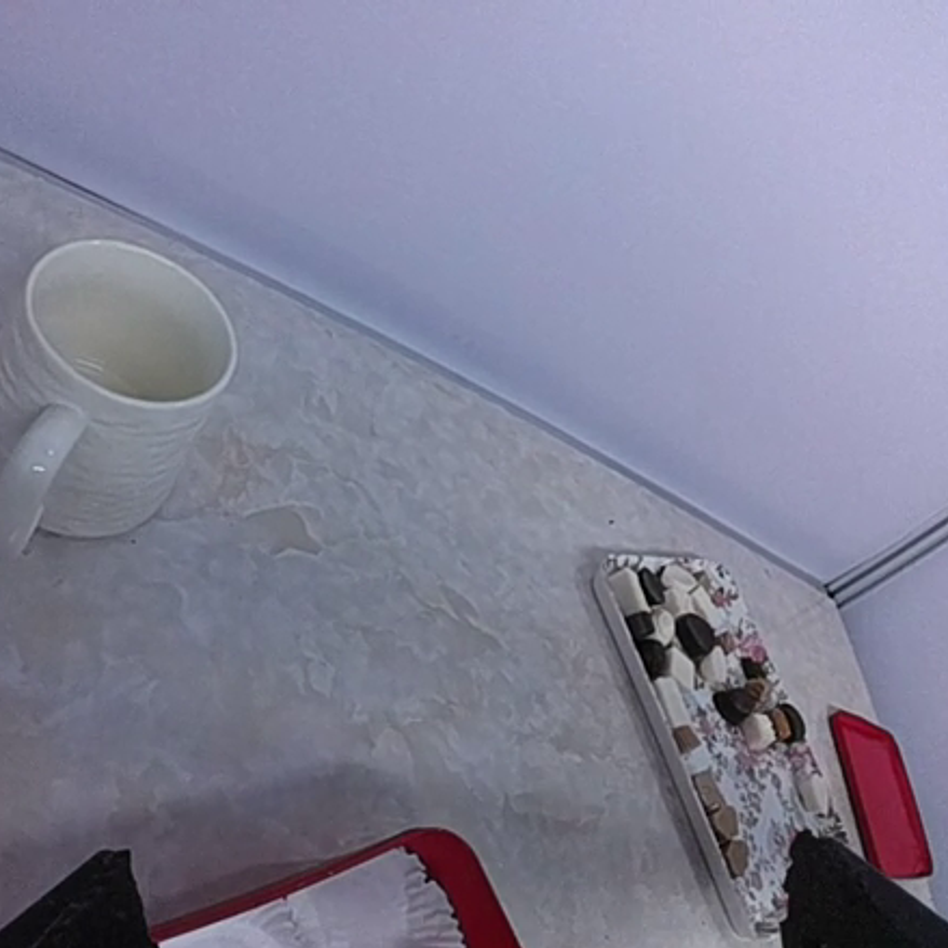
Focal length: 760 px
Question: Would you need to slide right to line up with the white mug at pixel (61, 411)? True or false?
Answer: false

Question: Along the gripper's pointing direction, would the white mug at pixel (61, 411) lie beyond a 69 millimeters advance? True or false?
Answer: true

